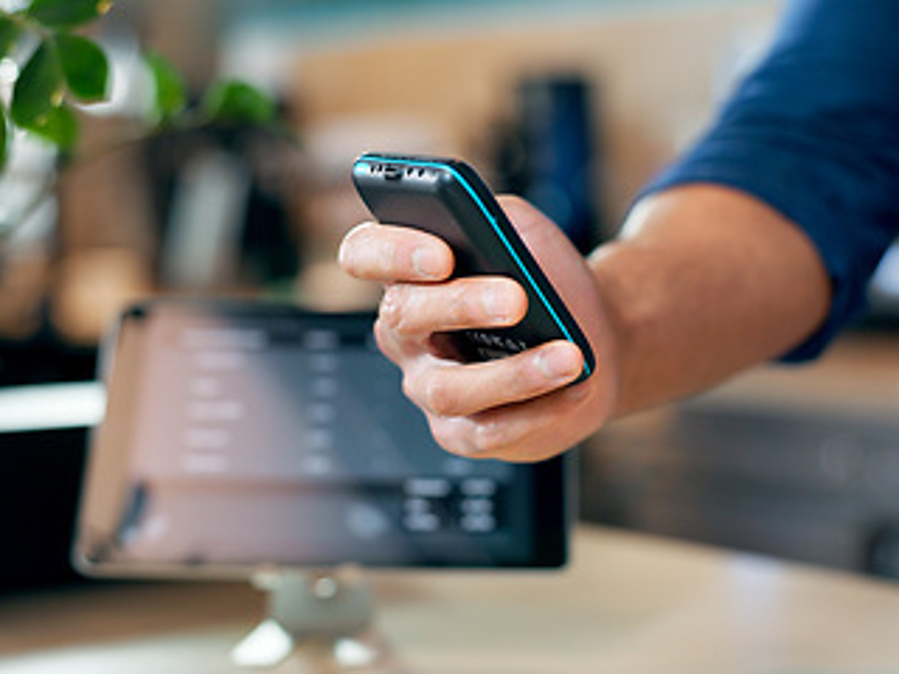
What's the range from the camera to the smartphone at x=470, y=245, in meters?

0.848

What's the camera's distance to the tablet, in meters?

1.068

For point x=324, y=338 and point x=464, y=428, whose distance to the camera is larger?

point x=324, y=338

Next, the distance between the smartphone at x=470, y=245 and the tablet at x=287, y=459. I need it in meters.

0.255

